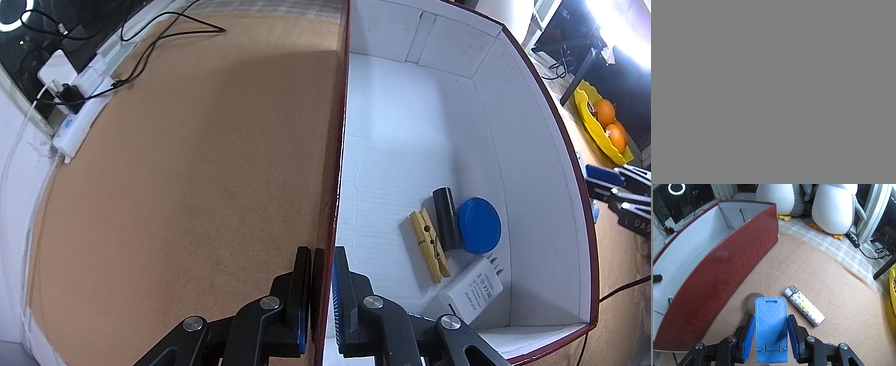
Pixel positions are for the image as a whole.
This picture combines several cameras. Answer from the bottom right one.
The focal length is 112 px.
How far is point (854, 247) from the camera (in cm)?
24.4
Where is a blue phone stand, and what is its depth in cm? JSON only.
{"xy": [771, 326], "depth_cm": 11.3}
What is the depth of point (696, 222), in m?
0.201
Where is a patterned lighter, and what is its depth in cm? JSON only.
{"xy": [804, 306], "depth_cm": 17.4}
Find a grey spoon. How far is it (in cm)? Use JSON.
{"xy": [751, 301], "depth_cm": 18.5}
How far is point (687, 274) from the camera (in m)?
0.237
